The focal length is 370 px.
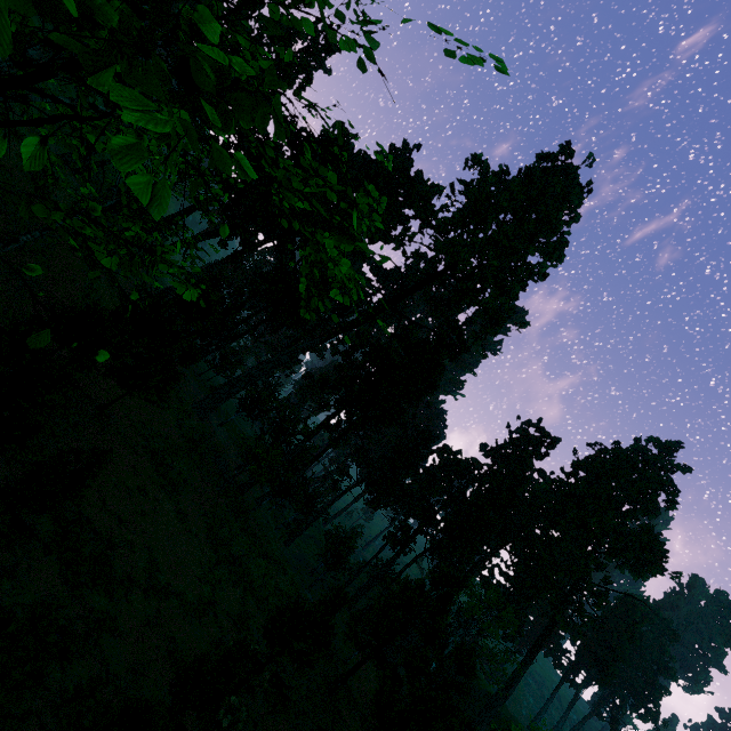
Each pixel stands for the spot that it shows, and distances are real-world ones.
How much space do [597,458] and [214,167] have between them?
62.2 metres

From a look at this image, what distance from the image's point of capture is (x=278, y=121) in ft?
10.8

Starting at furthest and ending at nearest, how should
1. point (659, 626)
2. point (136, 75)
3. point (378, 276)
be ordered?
point (659, 626) → point (378, 276) → point (136, 75)

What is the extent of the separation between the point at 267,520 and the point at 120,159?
4506 cm

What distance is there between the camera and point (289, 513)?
5756cm

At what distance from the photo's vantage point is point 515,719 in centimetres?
5850

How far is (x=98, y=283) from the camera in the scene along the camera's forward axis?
2567 cm

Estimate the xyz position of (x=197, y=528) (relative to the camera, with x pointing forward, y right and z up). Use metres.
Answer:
(22.59, -10.41, -10.06)

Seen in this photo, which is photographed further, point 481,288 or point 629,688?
point 629,688

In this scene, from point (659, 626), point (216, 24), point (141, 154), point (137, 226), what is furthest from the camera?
point (659, 626)

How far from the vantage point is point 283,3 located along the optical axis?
3.55 metres

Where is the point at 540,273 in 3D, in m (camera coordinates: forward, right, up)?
(41.56, 19.94, 10.46)

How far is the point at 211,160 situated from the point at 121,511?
17896mm

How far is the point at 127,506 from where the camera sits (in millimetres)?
17156

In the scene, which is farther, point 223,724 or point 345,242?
point 223,724

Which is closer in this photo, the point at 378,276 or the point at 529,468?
the point at 529,468

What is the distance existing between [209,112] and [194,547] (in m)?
23.4

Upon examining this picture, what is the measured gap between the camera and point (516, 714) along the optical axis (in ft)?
237

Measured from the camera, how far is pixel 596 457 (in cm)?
5203

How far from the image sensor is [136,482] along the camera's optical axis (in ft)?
63.4

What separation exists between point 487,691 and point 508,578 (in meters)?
18.1

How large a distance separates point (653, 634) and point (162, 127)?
109 metres

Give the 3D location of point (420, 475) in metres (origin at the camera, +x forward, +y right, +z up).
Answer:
(50.28, 7.62, -15.16)
